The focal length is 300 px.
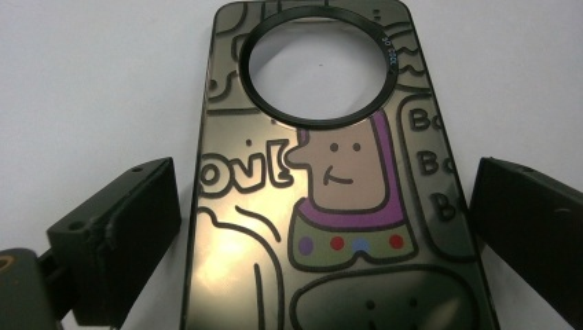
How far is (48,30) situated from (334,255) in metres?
0.155

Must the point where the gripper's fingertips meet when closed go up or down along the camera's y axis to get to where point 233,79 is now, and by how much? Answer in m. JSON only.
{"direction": "up", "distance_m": 0.032}

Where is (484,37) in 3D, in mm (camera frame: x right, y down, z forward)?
(83, -55, 127)

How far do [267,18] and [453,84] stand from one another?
78 millimetres

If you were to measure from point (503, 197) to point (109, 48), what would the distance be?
15.3cm

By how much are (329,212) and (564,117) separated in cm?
9.9

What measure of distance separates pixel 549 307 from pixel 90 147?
0.156 metres

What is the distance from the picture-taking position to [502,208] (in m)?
0.072

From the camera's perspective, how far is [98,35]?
0.429 feet

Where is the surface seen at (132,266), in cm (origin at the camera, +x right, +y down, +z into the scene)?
(-3.5, 2.2, 6.6)

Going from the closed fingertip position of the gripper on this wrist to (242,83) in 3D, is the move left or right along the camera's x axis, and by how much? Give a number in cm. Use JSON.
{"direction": "left", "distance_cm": 2.7}

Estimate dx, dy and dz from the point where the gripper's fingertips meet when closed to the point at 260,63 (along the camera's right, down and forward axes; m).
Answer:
(-0.023, -0.044, 0.011)

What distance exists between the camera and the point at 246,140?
9.4 centimetres

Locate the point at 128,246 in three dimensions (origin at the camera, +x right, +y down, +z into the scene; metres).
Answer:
(-0.035, 0.018, 0.064)

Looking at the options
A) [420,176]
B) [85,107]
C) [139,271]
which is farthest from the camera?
[85,107]

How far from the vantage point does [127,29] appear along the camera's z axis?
13.2 cm

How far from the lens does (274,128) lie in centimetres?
9.5

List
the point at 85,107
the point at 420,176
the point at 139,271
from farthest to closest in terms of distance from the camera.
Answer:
the point at 85,107
the point at 420,176
the point at 139,271

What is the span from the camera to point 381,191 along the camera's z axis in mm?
86

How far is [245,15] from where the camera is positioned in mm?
118

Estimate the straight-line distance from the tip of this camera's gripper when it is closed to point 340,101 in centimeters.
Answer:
2.8

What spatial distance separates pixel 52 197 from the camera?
0.330ft

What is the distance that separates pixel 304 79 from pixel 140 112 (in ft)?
0.212

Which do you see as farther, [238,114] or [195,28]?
[195,28]

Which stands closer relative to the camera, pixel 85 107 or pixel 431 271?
pixel 431 271

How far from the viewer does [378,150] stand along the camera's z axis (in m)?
0.092

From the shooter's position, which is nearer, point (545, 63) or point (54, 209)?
point (54, 209)
